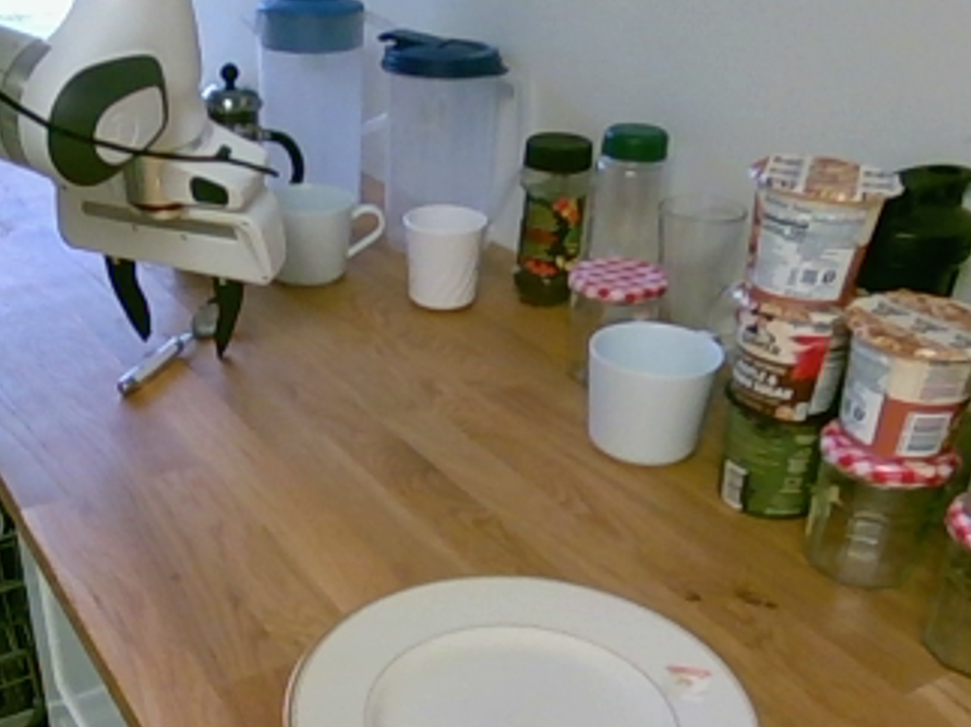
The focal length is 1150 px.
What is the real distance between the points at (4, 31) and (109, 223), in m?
0.196
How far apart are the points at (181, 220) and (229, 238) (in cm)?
4.3
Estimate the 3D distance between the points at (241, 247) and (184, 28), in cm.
17.5
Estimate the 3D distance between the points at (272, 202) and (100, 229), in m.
0.157
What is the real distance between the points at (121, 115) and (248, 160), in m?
0.141
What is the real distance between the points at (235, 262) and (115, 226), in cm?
11.1
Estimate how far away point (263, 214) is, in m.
0.921
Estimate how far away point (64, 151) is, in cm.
78.2
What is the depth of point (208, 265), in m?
0.968
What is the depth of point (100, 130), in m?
0.785
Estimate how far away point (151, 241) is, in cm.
97.1
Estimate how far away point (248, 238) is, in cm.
92.8
